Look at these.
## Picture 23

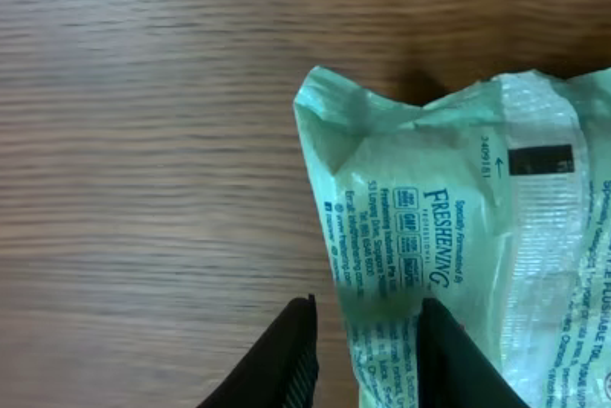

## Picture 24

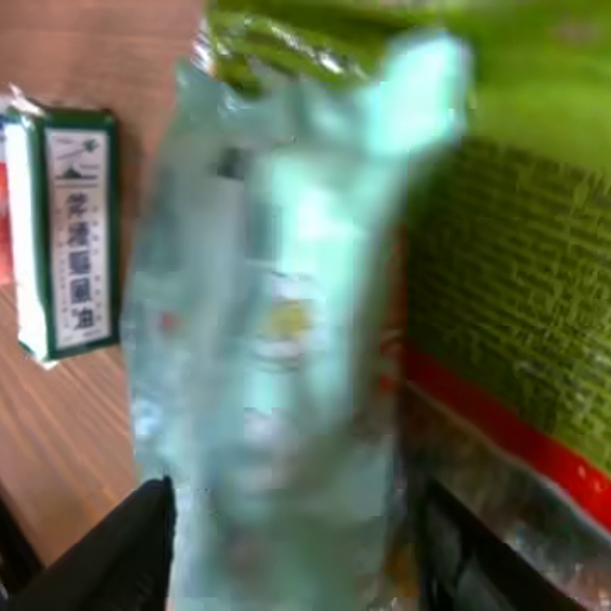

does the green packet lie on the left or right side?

Left.

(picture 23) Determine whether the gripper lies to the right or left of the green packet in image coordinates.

Left.

